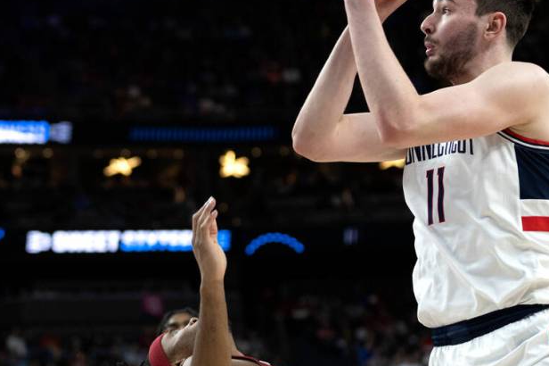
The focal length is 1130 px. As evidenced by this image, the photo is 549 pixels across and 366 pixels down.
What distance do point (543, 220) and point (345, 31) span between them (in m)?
0.97

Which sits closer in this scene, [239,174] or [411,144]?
[411,144]

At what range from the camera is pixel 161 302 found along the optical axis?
1078 inches

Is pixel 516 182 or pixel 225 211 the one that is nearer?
pixel 516 182

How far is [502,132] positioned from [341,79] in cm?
60

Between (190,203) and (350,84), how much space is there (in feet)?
80.9

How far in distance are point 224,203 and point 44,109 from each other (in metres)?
5.10

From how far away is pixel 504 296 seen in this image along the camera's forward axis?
340 centimetres

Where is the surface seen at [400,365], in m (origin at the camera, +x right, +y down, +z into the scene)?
(2.39, 3.46, 21.64)

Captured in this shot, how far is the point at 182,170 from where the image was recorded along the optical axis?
30.6 m

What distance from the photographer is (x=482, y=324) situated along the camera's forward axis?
11.3ft

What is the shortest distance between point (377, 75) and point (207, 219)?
90cm

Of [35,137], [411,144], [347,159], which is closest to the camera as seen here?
[411,144]

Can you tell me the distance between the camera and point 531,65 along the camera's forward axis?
3.55 m

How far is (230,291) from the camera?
28263 millimetres

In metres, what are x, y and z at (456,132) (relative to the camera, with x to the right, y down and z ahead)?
(0.53, -0.15, 3.34)

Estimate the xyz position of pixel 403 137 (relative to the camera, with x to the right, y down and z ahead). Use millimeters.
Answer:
(372, -130, 3283)

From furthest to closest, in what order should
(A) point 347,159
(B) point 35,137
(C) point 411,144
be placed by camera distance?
(B) point 35,137 > (A) point 347,159 > (C) point 411,144

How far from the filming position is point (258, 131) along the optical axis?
2740cm

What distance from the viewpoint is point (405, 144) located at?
332 cm

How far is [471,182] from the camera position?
353cm

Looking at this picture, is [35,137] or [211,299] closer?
[211,299]

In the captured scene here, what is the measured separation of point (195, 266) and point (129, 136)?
374 cm
